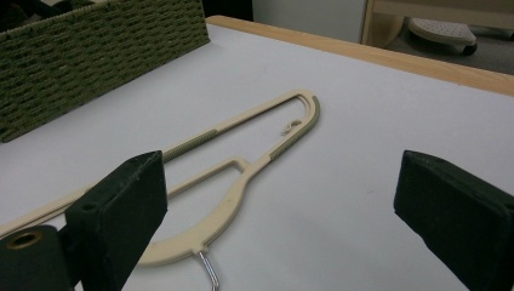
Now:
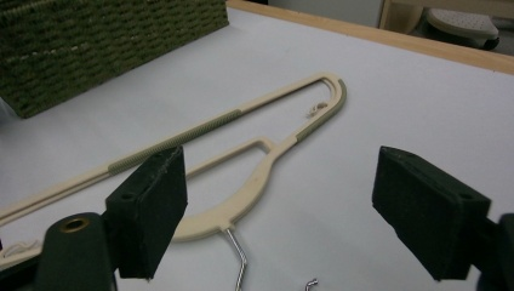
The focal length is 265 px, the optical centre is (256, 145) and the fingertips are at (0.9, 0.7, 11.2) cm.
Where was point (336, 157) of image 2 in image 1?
[308, 174]
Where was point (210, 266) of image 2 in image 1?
[182, 290]
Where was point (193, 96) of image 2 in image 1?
[172, 116]
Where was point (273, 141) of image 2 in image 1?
[247, 160]
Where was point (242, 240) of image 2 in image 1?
[215, 262]
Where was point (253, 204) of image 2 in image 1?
[227, 225]
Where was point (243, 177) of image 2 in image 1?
[217, 198]
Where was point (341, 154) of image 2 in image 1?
[313, 171]
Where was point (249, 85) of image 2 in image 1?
[226, 104]
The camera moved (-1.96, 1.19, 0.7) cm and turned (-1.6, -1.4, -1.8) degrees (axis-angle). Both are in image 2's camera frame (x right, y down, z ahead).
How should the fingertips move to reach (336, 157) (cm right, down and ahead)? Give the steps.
In image 1: (308, 174)
Lens distortion: small
With the camera's turn undone = (308, 174) rotated by (1.6, 1.4, 1.8) degrees = (314, 168)
Parallax in x = 314 - 336 = -22 px
Pixels from centre = 314 - 256 = 58 px
Depth = (focal length * move right - pixels from centre * move ahead) / parallax = (265 * (-1.96) - 58 * 0.7) / (-22) = (-519.4 - 40.6) / (-22) = -560 / (-22) = 25.5 cm
Right of the camera = (x - centre x) * depth / focal length = (336 - 256) * 25.5 / 265 = 7.7 cm
Down from the camera = (y - centre y) * depth / focal length = (157 - 145) * 25.5 / 265 = 1.2 cm
From the fingertips = (right, down, depth) - fingertips = (7.7, 1.2, 25.5) - (0.9, 0.7, 11.2) = (6.8, 0.5, 14.3) cm
Between the fingers? no
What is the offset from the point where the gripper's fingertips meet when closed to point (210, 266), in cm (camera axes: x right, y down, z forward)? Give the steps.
In image 1: (182, 290)
Lens distortion: small
With the camera's turn undone = (182, 290) rotated by (1.6, 1.4, 1.8) degrees = (186, 277)
Parallax in x = 186 - 210 = -24 px
Pixels from centre = 186 - 256 = -70 px
Depth = (focal length * move right - pixels from centre * move ahead) / parallax = (265 * (-1.96) - (-70) * 0.7) / (-24) = (-519.4 - (-49)) / (-24) = -470.4 / (-24) = 19.6 cm
Right of the camera = (x - centre x) * depth / focal length = (210 - 256) * 19.6 / 265 = -3.4 cm
Down from the camera = (y - centre y) * depth / focal length = (266 - 145) * 19.6 / 265 = 8.9 cm
From the fingertips = (right, down, depth) - fingertips = (-3.4, 8.9, 19.6) - (0.9, 0.7, 11.2) = (-4.3, 8.2, 8.4) cm
Between the fingers? no
